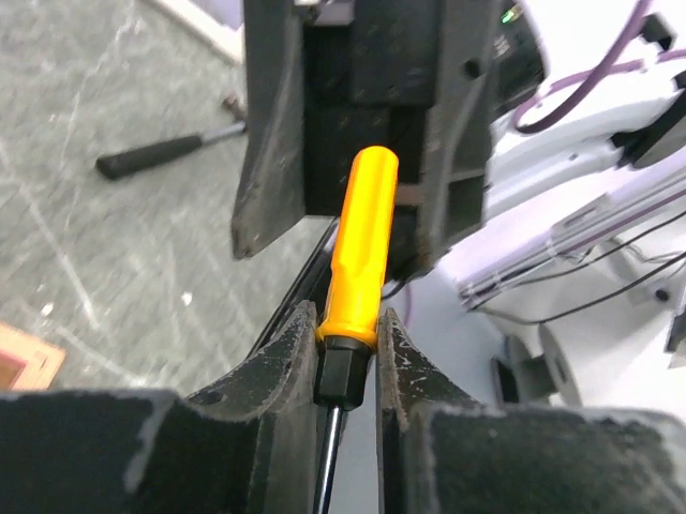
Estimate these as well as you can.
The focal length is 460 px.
In this picture, how far from the camera is pixel (429, 20)?
A. 20 inches
B. 7 inches
C. 12 inches
=> B
Does the camera see pixel (621, 222) at a greater distance than pixel (581, 339)?
A. No
B. Yes
=> A
Please compute the straight-line distance between pixel (160, 74) and pixel (429, 20).
A. 170 inches
B. 17 inches
C. 36 inches
D. 78 inches
=> B
Can you tell if pixel (160, 74) is closer to the camera than pixel (248, 186)?
A. No
B. Yes
=> A
What distance separates pixel (3, 118) from the camera?
A. 29 inches
B. 7 inches
C. 14 inches
D. 3 inches
=> C
If you measured straight from pixel (581, 339) to pixel (621, 222) with a ruler, what would you get?
A. 11 inches
B. 18 inches
=> A
the camera and pixel (441, 469) less than 0.69 inches apart?
A. Yes
B. No
=> B
